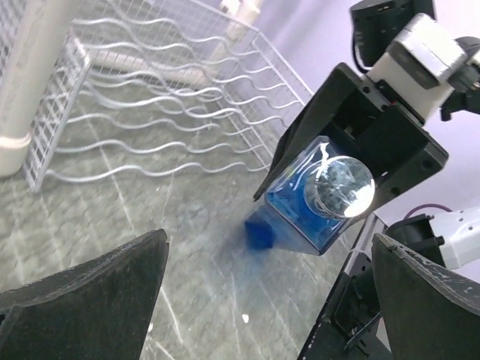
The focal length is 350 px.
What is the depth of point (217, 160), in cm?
54.2
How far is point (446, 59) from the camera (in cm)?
22.0
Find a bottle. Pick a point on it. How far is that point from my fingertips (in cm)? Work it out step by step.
Where the fingertips would meet: at (268, 240), depth ≈ 14.9 cm
Bottle: at (320, 194), depth ≈ 20.1 cm
Ahead = object depth - fingertip depth = 20.1 - 14.9 = 5.2 cm
Right of the fingertips ≈ 2.8 cm
Down from the fingertips ≈ -2.0 cm
Total distance = √(ahead² + right² + down²) = √(5.2² + 2.8² + (-2.0)²) = 6.2 cm
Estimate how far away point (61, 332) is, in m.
0.08
